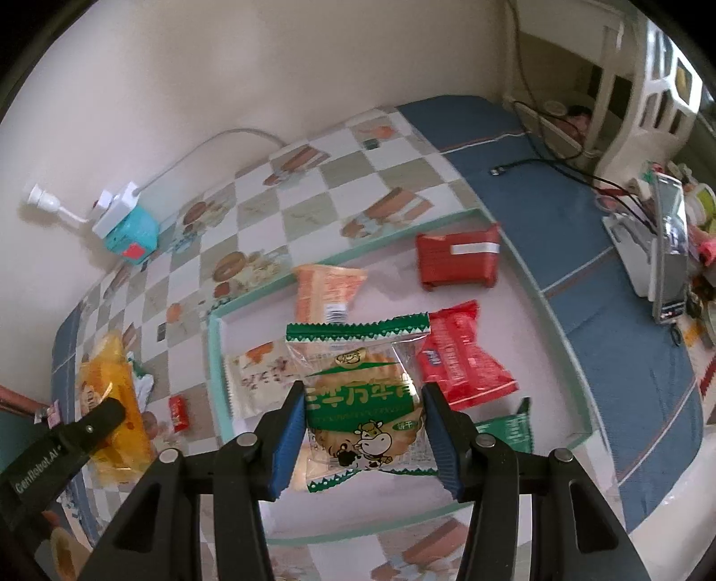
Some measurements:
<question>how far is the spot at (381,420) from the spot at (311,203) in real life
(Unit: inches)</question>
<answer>It's about 11.1 in.</answer>
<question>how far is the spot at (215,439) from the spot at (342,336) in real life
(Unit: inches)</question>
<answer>It's about 8.4 in.</answer>
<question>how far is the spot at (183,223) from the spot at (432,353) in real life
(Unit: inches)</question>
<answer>It's about 17.0 in.</answer>
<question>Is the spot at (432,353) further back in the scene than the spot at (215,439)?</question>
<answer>No.</answer>
